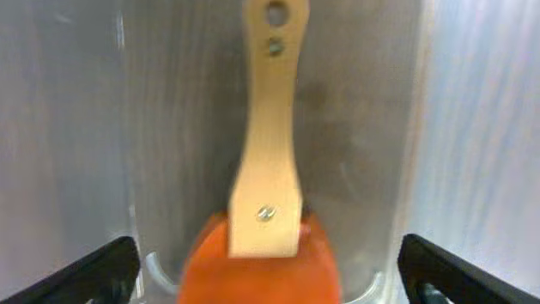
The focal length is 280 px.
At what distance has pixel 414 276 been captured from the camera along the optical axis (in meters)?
0.087

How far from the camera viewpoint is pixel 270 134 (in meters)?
0.141

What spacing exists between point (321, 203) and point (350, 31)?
0.315 feet

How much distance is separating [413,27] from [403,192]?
8.9cm

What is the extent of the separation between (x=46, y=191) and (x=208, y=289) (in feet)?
0.402

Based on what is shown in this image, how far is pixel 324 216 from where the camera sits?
0.166 m

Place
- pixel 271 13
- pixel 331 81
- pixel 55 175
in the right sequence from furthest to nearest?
1. pixel 55 175
2. pixel 331 81
3. pixel 271 13

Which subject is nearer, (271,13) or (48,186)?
(271,13)

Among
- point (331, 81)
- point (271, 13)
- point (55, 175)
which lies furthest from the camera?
point (55, 175)

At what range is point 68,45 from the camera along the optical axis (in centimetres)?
15.9

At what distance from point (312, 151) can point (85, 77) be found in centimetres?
13.9

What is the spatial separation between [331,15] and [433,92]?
6.8 centimetres

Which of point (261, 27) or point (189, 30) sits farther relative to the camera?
point (189, 30)

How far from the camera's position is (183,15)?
150 millimetres

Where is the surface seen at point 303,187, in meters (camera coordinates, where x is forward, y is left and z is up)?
(0.163, -0.020, -0.021)

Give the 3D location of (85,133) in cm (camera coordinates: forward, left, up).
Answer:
(16.8, 11.2, 1.1)

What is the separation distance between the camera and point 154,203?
0.562ft

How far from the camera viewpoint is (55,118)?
0.168 metres

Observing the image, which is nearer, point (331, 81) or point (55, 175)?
point (331, 81)

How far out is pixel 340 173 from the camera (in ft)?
0.525

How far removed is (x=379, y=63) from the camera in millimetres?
147

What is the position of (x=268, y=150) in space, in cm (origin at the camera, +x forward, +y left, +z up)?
(14.3, 0.1, 0.1)

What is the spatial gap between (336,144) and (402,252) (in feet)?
0.243
